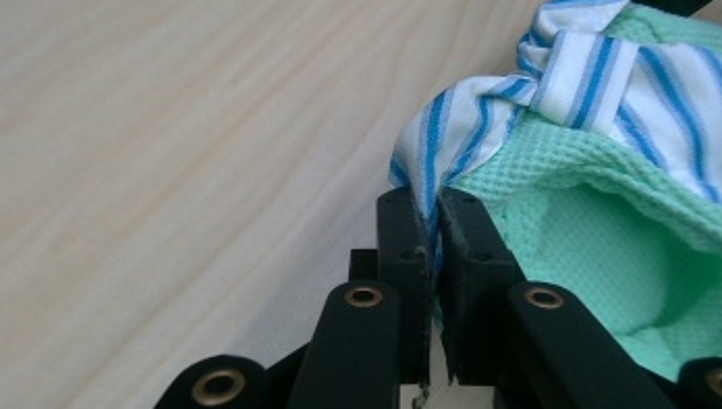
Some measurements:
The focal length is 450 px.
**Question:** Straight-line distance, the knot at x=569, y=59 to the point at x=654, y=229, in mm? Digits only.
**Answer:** 42

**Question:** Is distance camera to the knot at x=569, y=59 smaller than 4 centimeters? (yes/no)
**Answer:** No

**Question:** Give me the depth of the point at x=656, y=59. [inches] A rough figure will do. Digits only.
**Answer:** 4

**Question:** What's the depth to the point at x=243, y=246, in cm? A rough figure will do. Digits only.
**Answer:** 17

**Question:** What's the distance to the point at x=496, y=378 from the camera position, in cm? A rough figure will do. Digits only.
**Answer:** 8

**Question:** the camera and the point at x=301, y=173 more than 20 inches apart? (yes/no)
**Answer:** No

